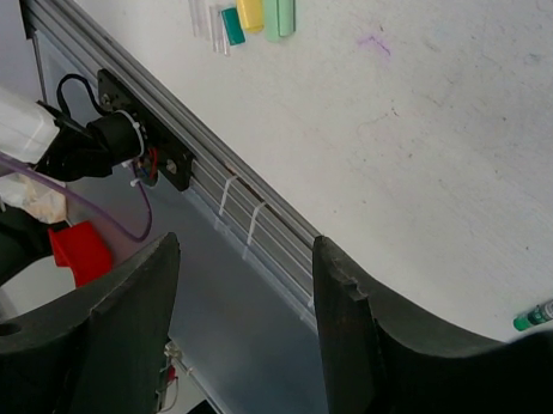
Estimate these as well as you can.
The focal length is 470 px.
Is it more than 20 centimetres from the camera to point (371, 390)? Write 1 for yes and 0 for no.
0
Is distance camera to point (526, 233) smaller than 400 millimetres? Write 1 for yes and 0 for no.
1
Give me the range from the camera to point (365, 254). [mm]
416 millimetres.
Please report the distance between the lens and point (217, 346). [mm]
776 millimetres.
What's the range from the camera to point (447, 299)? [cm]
37.1 centimetres.
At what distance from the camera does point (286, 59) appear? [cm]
37.8 centimetres.
